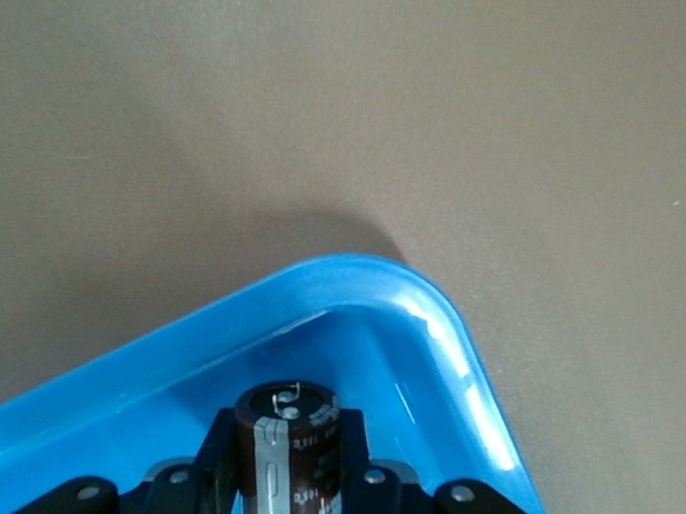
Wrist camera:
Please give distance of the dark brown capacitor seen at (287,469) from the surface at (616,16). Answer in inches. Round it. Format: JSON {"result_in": 6}
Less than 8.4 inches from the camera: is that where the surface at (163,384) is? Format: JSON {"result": true}
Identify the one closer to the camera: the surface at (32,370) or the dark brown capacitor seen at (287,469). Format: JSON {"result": "dark brown capacitor seen at (287,469)"}
